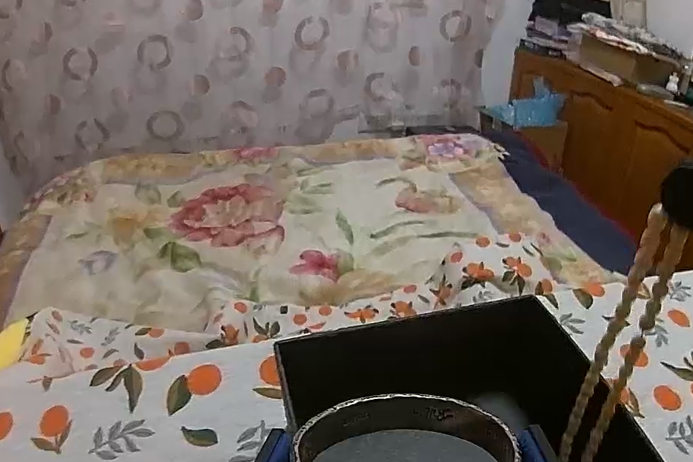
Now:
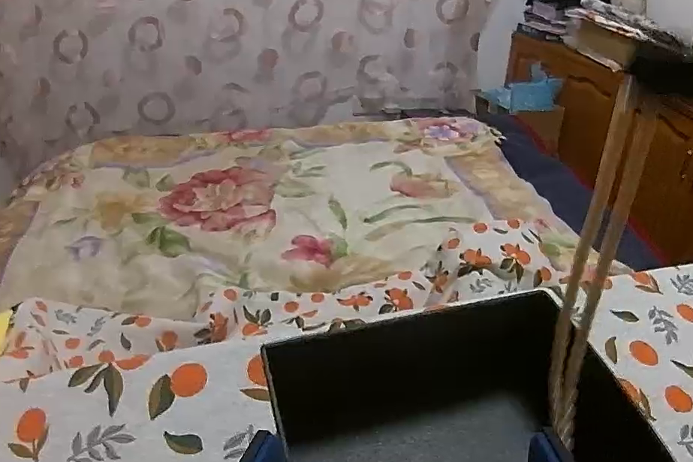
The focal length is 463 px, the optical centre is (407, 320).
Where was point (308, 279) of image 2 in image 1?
[315, 293]
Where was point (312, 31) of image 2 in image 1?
[318, 49]
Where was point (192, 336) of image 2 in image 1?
[204, 346]
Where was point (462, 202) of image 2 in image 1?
[465, 217]
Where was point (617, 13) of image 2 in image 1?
[618, 28]
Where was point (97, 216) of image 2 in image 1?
[109, 231]
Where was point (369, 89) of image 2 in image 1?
[375, 106]
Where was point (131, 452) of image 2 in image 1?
[150, 445]
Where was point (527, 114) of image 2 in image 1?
[530, 130]
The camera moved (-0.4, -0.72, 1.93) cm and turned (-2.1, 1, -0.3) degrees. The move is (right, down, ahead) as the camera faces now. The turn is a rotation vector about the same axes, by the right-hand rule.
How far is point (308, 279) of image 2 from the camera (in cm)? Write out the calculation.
In image 1: (315, 293)
Lens distortion: small
Without the rotation = (315, 293) rotated by (2.1, -1, 0.3) degrees = (306, 275)
Shift in y = 275 − 279 = -4 px, too small to triangulate
Depth ≈ 70.7 cm
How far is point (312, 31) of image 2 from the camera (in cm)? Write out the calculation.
In image 1: (318, 49)
Lens distortion: too large to triangulate
Depth ≈ 158.4 cm
